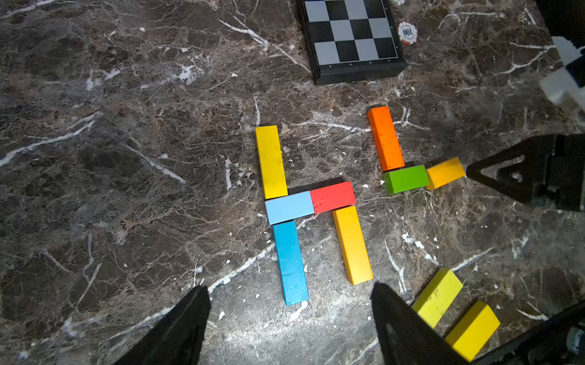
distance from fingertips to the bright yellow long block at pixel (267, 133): 209 mm
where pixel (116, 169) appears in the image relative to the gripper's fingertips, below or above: above
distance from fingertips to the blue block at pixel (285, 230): 162 mm
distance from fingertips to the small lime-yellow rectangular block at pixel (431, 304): 282 mm
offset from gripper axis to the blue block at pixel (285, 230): left by 3 mm / down by 83 mm
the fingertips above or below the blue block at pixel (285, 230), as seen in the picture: below
